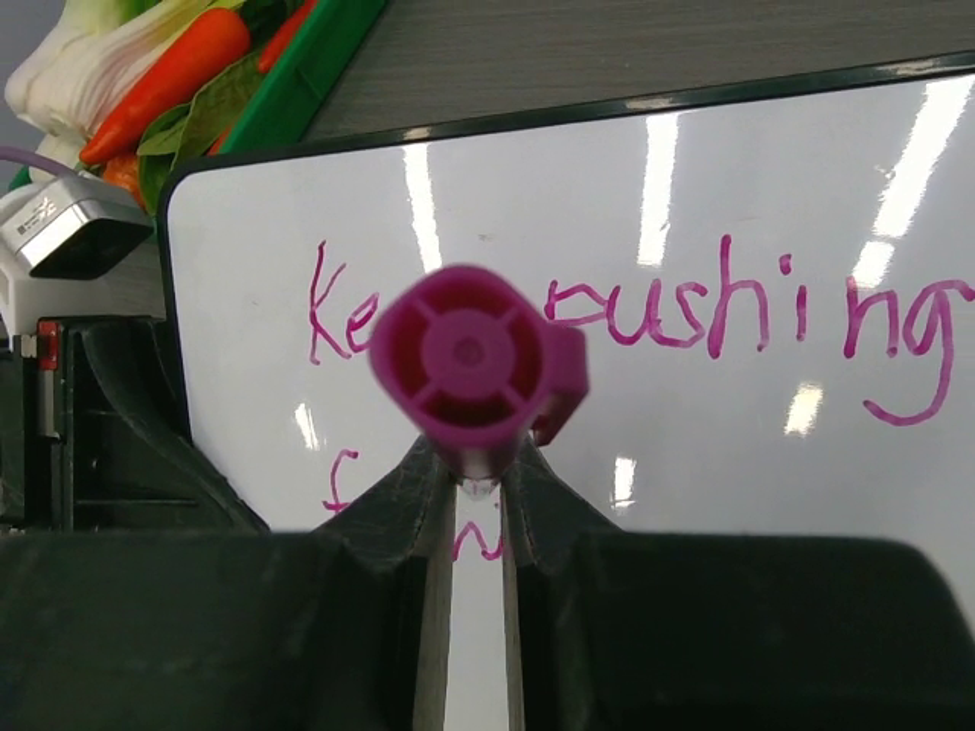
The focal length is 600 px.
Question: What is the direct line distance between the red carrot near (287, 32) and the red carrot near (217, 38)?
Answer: roughly 5.9 centimetres

